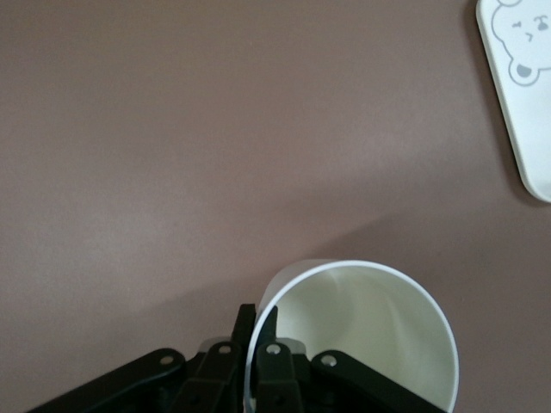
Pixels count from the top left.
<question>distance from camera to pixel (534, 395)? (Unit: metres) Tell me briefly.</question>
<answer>Pixel (534, 395) sits 0.316m from the camera.</answer>
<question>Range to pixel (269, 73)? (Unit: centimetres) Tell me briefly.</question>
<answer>From the viewpoint of this photo, pixel (269, 73) is 30.4cm away.</answer>
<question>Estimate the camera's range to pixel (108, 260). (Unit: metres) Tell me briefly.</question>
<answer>From where the picture was taken, pixel (108, 260) is about 0.288m away.</answer>
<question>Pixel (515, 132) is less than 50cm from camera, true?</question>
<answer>Yes</answer>
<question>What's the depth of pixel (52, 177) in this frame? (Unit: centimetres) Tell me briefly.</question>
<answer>From the viewpoint of this photo, pixel (52, 177) is 28.6cm away.</answer>
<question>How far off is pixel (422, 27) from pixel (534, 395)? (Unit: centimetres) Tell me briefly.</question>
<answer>The estimated distance from pixel (422, 27) to pixel (534, 395) is 36.7cm.</answer>
